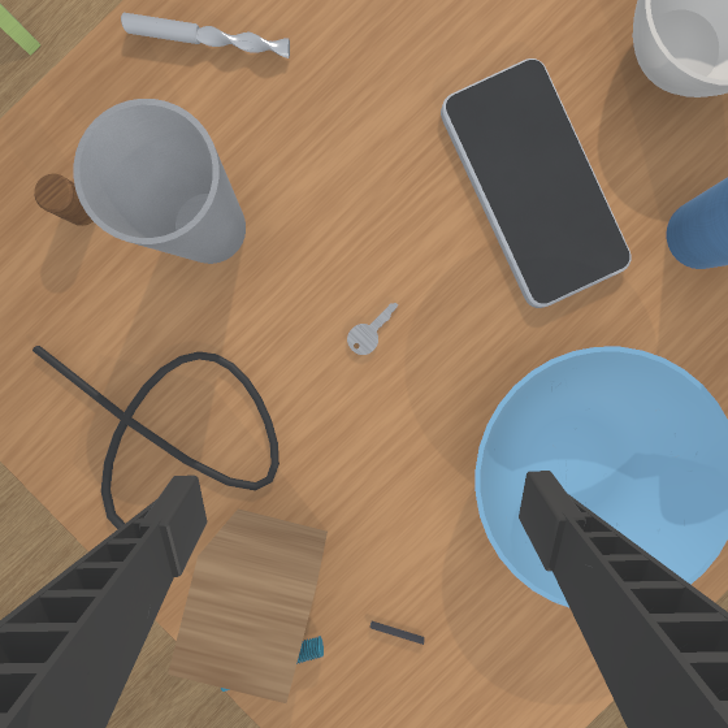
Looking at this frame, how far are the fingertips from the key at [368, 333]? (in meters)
The key at [368, 333] lies roughly 0.156 m from the fingertips.
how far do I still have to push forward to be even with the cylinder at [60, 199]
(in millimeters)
The gripper's remaining advance to be level with the cylinder at [60, 199] is 164 mm.
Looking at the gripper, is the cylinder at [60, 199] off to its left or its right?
To grasp the cylinder at [60, 199], the jaws have to slide left.
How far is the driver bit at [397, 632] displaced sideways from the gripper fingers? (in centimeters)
The lateral move that lines the hand up with the driver bit at [397, 632] is 2.3 cm to the right.
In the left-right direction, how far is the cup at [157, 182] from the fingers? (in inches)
Laterally, the cup at [157, 182] lies away from the gripper tips by 4.8 in to the left.
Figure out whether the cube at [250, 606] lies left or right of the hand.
To bring the tool in line with the cube at [250, 606], nudge it left.
